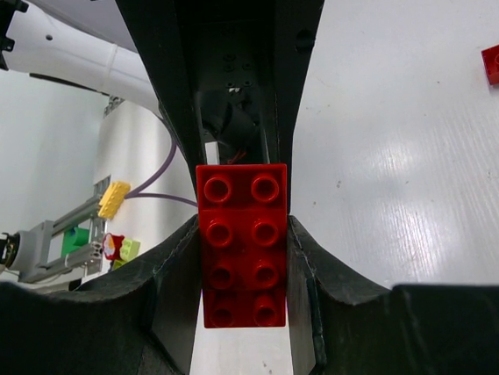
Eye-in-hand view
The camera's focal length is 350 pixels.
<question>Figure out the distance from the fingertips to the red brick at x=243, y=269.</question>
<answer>2.8 centimeters.</answer>
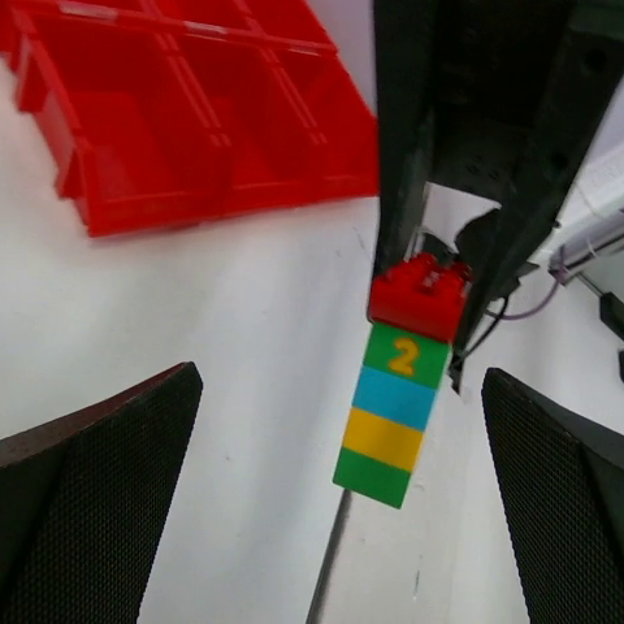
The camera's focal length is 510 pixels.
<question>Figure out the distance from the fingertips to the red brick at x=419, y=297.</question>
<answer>5.1 centimeters.</answer>
